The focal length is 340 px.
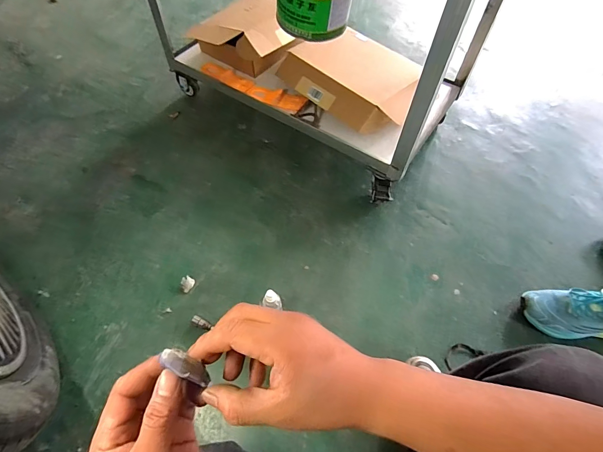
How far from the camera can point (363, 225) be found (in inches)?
38.15

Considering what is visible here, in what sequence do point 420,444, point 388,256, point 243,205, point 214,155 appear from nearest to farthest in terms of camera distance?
point 420,444
point 388,256
point 243,205
point 214,155

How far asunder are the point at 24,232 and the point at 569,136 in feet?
5.854

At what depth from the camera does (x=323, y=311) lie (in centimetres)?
83.4

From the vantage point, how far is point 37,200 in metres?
1.039

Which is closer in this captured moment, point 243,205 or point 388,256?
point 388,256

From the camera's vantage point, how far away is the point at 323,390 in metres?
0.249

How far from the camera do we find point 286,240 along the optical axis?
3.128 ft

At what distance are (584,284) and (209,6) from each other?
1826mm

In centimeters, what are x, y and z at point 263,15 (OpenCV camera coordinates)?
(-12.1, -67.8, 109.9)

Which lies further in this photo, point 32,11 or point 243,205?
point 32,11

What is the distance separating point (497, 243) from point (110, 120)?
133.1 cm

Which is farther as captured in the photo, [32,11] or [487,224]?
[32,11]

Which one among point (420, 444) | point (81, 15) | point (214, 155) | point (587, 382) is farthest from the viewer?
point (81, 15)

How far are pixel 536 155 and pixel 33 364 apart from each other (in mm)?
1475

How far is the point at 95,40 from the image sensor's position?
4.833ft

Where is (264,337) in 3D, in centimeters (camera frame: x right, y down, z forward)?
(-2.8, 8.4, 25.7)

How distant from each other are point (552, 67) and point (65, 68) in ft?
6.301

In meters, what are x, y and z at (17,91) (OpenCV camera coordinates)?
(-1.042, -0.495, 1.250)

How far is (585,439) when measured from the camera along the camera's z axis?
22.2 centimetres

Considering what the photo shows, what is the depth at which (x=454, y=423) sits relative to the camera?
0.814 feet

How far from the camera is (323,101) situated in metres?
1.004

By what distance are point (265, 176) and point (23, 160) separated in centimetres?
84.0
